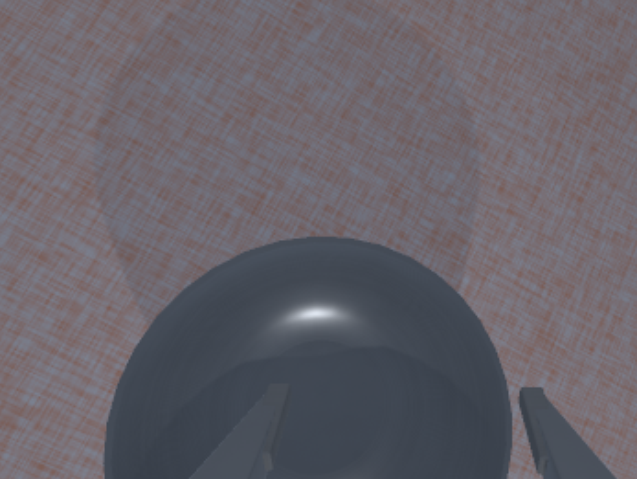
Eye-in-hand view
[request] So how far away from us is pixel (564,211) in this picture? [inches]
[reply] It's roughly 11.9 inches from the lens.
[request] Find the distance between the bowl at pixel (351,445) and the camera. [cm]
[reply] Looks like 27.8 centimeters.
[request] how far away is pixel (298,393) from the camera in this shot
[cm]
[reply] Around 28.0 centimeters.
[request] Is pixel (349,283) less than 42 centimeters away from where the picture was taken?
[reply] yes
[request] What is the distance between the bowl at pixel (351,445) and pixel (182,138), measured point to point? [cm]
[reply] About 20.0 centimeters apart.
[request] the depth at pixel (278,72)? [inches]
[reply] Pixel (278,72) sits about 12.0 inches away.
